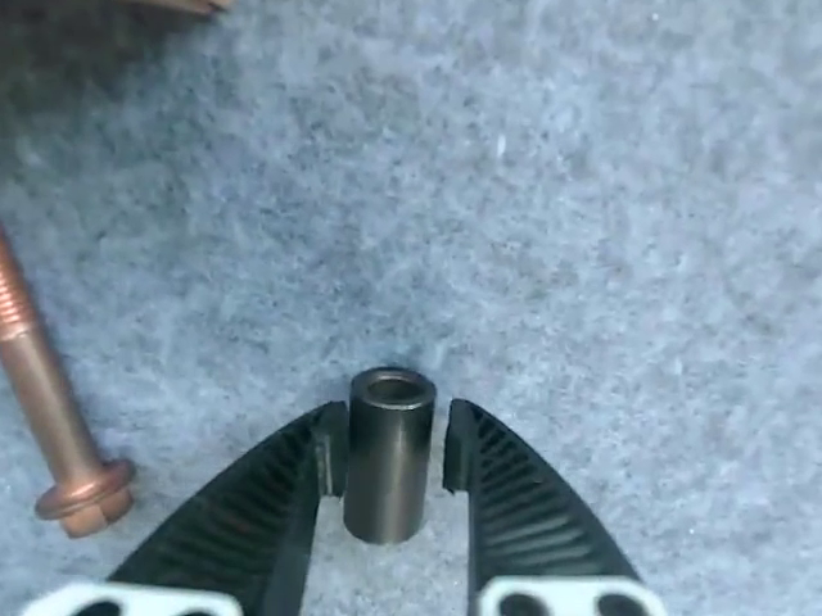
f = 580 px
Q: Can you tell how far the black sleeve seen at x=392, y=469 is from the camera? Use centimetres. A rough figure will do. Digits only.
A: 11
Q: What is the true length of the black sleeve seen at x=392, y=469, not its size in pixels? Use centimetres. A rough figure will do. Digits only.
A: 3
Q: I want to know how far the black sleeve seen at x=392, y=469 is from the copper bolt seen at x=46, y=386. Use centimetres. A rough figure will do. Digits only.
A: 7
